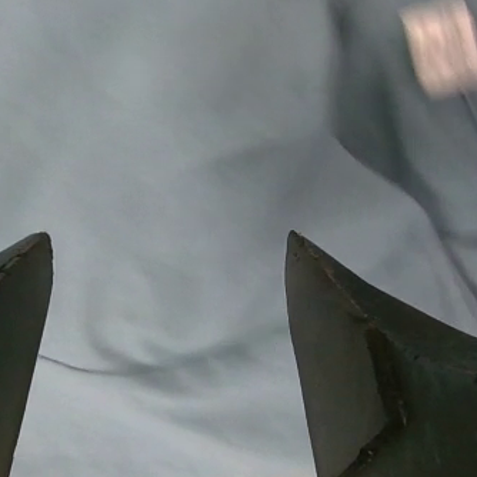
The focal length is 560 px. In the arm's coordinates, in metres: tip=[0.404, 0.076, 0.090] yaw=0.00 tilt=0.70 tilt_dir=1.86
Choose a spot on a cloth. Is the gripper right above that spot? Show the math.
Cloth: at (127, 47)
Going straight down, the gripper lands at: (219, 188)
Offset right in the image ≈ -0.035 m
Offset up in the image ≈ 0.054 m
Image right, in the arm's axes = (cos(yaw), sin(yaw)) = (cos(0.00), sin(0.00)) = (1.000, 0.000)
Image up, in the arm's axes = (-sin(yaw), cos(yaw)) = (0.000, 1.000)
Move = offset right * image right + offset up * image up = -0.035 * (1.000, 0.000) + 0.054 * (0.000, 1.000) = (-0.035, 0.054) m
Goal = tip + move = (0.404, 0.076) + (-0.035, 0.054) = (0.369, 0.130) m
Length of the move = sqrt((-0.035)^2 + 0.054^2) = 0.064 m
Lined up (within 0.02 m)? 0.064 >= 0.02, so no
